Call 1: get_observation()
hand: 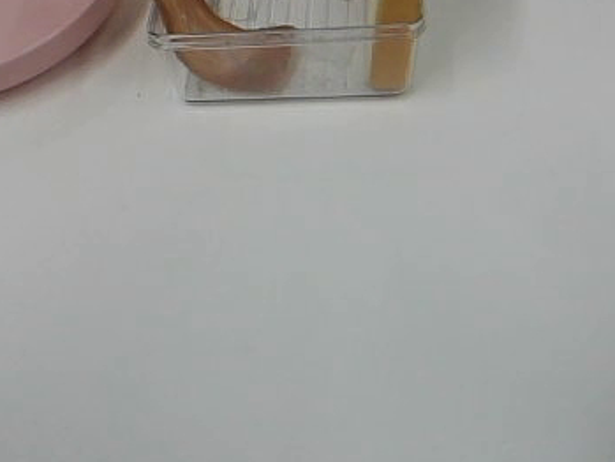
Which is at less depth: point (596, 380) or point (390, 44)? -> point (596, 380)
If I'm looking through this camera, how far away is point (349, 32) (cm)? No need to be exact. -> 41
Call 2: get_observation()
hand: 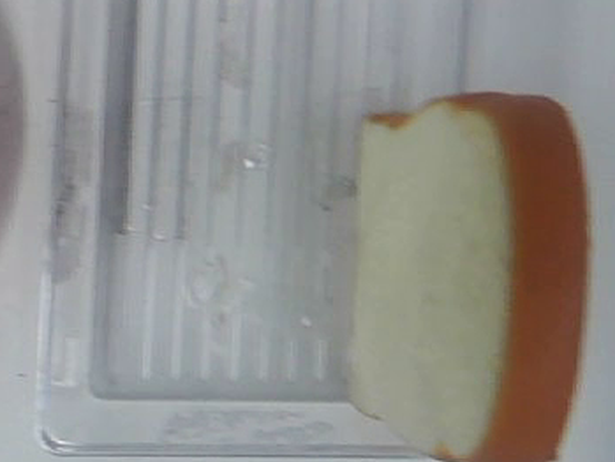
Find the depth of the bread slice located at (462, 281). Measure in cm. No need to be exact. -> 23
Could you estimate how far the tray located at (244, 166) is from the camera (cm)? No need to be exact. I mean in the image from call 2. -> 33
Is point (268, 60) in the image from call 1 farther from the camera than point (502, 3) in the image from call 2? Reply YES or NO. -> YES
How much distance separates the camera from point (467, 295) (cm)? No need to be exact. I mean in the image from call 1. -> 38
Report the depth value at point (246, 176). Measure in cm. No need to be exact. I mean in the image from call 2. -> 33
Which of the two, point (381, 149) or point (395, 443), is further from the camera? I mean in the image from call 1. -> point (381, 149)
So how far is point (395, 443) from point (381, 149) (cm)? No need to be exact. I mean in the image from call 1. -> 15
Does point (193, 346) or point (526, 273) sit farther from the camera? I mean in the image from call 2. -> point (193, 346)
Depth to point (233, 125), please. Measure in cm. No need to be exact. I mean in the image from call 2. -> 33
